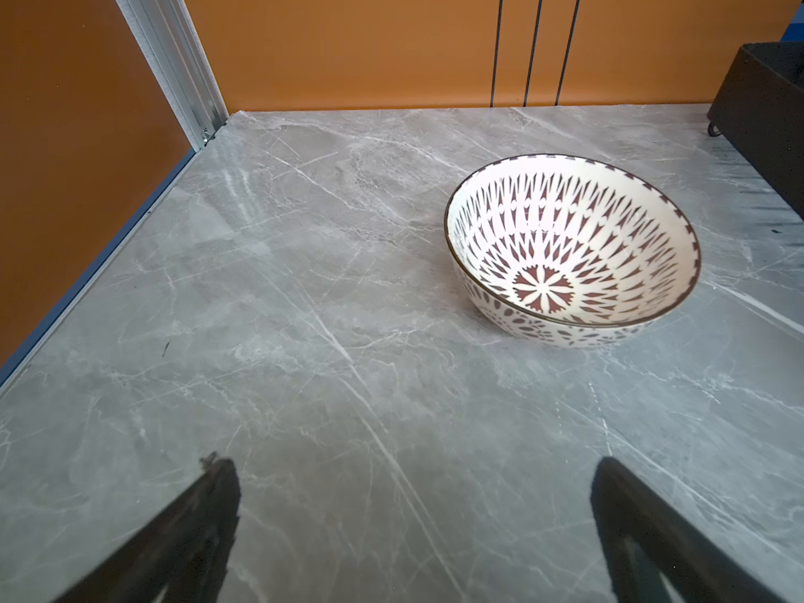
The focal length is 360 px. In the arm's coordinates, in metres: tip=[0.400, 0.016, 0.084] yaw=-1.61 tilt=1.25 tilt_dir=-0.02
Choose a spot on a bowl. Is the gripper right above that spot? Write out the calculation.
Bowl: pixel (577, 253)
Where the gripper would land: (422, 544)
Gap right in the picture: about 0.096 m
Gap up in the picture: about 0.129 m
Picture right, in the arm's axes = (cos(yaw), sin(yaw)) = (cos(-1.61), sin(-1.61)) = (-0.039, -0.999)
Picture up, in the arm's axes = (-sin(yaw), cos(yaw)) = (0.999, -0.039)
Move = gap right * picture right + gap up * picture up = 0.096 * (-0.039, -0.999) + 0.129 * (0.999, -0.039) = (0.125, -0.101) m
New position = tip + move = (0.400, 0.016) + (0.125, -0.101) = (0.525, -0.085) m
Distance to move = sqrt(0.125^2 + (-0.101)^2) = 0.161 m
Lined up (within 0.02 m)? 0.161 >= 0.02, so no
